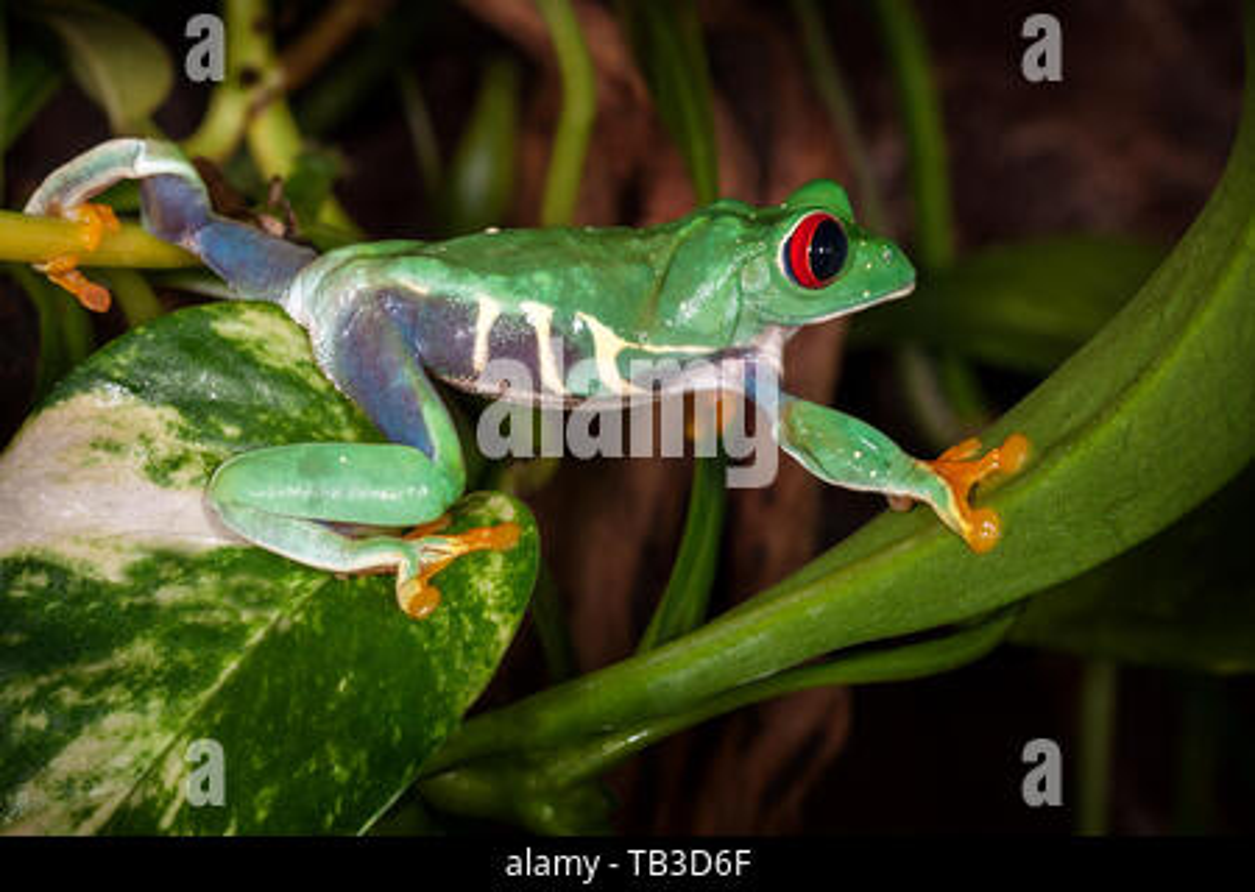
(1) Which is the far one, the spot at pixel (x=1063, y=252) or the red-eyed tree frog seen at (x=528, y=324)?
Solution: The spot at pixel (x=1063, y=252) sits farther back.
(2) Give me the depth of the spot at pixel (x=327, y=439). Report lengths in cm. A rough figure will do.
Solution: It's 16 centimetres away.
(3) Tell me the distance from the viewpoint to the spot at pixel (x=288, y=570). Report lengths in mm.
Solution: Around 150 millimetres.
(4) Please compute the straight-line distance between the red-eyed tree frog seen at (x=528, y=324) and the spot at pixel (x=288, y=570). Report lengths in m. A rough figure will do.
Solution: Around 0.03 metres, point to point.
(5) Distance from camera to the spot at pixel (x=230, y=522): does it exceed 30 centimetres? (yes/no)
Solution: No
